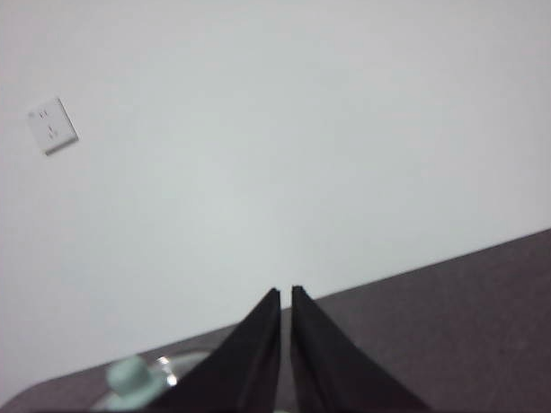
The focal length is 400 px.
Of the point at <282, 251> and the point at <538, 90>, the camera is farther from the point at <282, 251>.
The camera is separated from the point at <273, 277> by 81cm.
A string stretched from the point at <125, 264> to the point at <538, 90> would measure 82cm.
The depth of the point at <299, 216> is 77cm.
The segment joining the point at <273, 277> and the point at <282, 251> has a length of 6cm.
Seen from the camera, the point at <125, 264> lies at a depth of 86cm.
